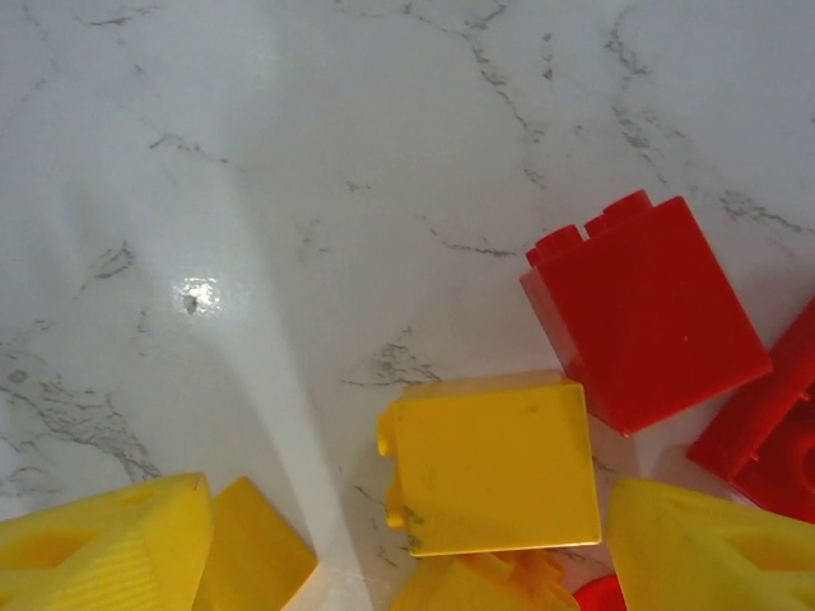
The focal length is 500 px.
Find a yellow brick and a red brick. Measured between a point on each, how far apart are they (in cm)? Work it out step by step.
Yellow brick: pixel (496, 465), depth ≈ 10.0 cm
Red brick: pixel (643, 329), depth ≈ 9.8 cm
Offset across the image ≈ 4.0 cm
Depth offset = 10.0 - 9.8 = 0.2 cm
Straight-line distance = √(offset across the image² + depth offset²) = √(4.0² + 0.2²) = 4.0 cm
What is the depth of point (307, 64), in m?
0.139
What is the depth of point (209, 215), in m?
0.141
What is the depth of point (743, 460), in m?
0.103
